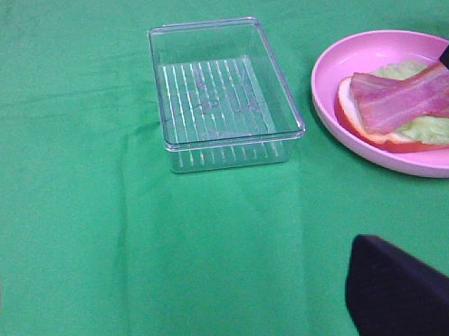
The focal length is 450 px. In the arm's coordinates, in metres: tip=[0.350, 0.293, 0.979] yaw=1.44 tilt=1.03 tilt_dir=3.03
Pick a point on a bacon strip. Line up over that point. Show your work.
Bacon strip: at (388, 103)
Where the gripper would land: below the image
Offset right in the image ≈ 0.221 m
Offset up in the image ≈ 0.273 m
Image right, in the arm's axes = (cos(yaw), sin(yaw)) = (cos(1.44), sin(1.44)) = (0.130, 0.991)
Image up, in the arm's axes = (-sin(yaw), cos(yaw)) = (-0.991, 0.130)
Move = offset right × image right + offset up × image up = 0.221 × (0.130, 0.991) + 0.273 × (-0.991, 0.130) = (-0.242, 0.255) m
New position = tip + move = (0.350, 0.293) + (-0.242, 0.255) = (0.108, 0.548) m
Distance to move = √((-0.242)² + 0.255²) = 0.352 m
Lined up before the move (within 0.02 m)? 0.352 ≥ 0.02, so no
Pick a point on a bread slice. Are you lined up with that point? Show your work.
Bread slice: at (393, 142)
Where the gripper would land: below the image
Offset right in the image ≈ 0.215 m
Offset up in the image ≈ 0.229 m
Image right, in the arm's axes = (cos(yaw), sin(yaw)) = (cos(1.44), sin(1.44)) = (0.130, 0.991)
Image up, in the arm's axes = (-sin(yaw), cos(yaw)) = (-0.991, 0.130)
Move = offset right × image right + offset up × image up = 0.215 × (0.130, 0.991) + 0.229 × (-0.991, 0.130) = (-0.199, 0.243) m
New position = tip + move = (0.350, 0.293) + (-0.199, 0.243) = (0.151, 0.536) m
Distance to move = √((-0.199)² + 0.243²) = 0.314 m
Lined up (within 0.02 m)? 0.314 ≥ 0.02, so no
